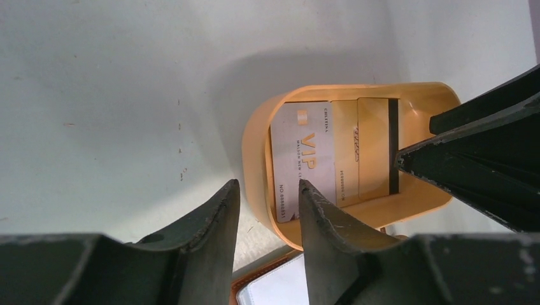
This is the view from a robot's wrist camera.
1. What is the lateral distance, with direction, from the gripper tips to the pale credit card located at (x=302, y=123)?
right: 2.5cm
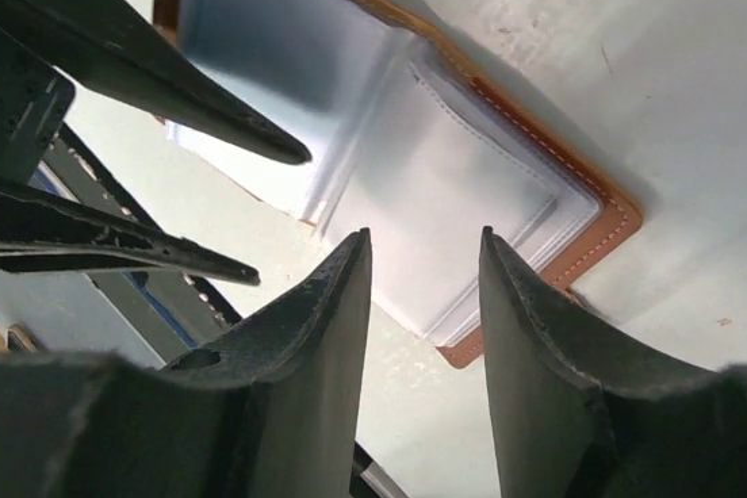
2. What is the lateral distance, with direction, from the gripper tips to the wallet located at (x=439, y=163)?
right: 0.4cm
